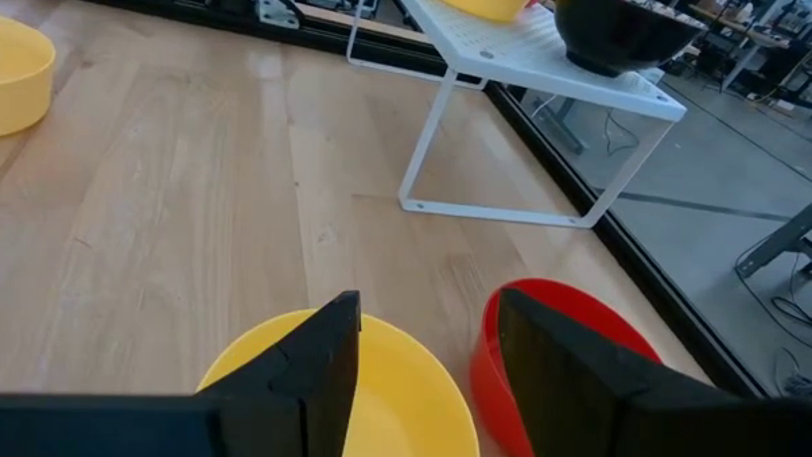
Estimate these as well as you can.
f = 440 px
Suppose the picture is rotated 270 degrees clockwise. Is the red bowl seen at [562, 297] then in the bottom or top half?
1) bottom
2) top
2

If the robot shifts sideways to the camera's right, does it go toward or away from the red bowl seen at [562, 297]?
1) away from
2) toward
2

